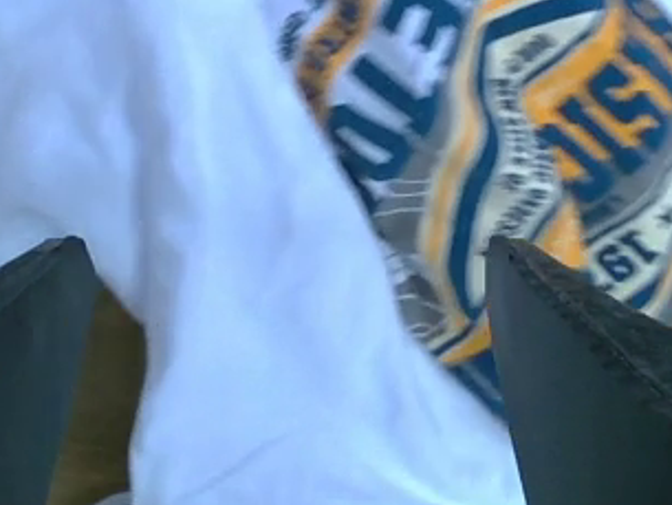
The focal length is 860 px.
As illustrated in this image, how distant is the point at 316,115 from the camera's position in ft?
0.711

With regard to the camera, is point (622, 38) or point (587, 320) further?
point (622, 38)

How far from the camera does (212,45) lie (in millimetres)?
198

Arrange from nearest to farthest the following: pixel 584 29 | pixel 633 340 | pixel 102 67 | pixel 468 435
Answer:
pixel 633 340 → pixel 102 67 → pixel 584 29 → pixel 468 435

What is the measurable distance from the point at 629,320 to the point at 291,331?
132 mm

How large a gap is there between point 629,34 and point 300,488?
0.152 m

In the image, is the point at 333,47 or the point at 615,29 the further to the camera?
the point at 615,29

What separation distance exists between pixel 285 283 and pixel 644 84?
11.5 cm

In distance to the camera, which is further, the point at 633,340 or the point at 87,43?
the point at 87,43

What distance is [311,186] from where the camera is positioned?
21.7 centimetres

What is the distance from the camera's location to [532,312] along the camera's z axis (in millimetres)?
124

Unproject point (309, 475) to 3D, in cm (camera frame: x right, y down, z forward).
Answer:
(-0.7, 5.9, 23.7)

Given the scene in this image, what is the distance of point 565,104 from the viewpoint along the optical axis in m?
0.232

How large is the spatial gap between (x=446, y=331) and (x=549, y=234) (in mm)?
41

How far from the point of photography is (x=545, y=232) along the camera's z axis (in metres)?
0.229

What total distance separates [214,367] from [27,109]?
0.259 ft

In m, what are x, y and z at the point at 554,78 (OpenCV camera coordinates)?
(0.058, -0.047, 0.228)

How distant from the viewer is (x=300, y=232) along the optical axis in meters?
0.220

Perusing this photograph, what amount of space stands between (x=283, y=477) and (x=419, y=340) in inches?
2.10

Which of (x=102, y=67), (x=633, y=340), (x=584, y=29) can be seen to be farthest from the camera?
(x=584, y=29)

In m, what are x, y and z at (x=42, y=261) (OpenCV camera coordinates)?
(-0.044, 0.001, 0.130)

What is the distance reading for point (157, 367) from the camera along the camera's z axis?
217 millimetres

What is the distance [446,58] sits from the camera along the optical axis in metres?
0.211
